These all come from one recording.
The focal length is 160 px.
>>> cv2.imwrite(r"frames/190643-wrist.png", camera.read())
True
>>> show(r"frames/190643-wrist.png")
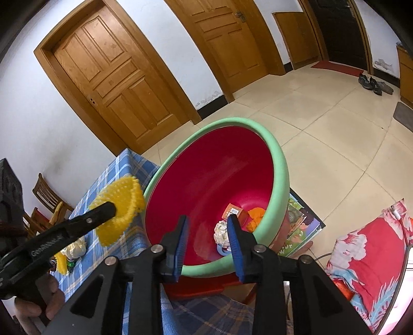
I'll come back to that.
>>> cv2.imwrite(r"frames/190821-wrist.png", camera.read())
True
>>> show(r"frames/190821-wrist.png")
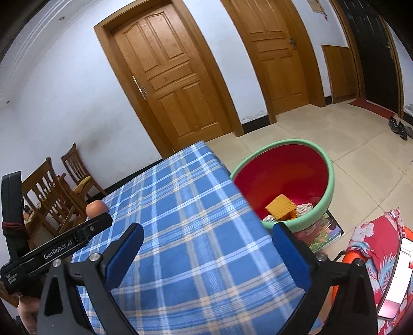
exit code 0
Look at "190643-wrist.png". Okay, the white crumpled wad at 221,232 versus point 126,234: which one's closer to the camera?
point 126,234
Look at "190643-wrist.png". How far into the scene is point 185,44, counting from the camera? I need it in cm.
109
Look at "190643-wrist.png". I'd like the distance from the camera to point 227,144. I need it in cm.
29
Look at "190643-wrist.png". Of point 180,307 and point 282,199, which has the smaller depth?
point 282,199
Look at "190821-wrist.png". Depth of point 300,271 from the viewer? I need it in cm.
6
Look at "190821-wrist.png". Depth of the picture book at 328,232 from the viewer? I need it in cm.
37
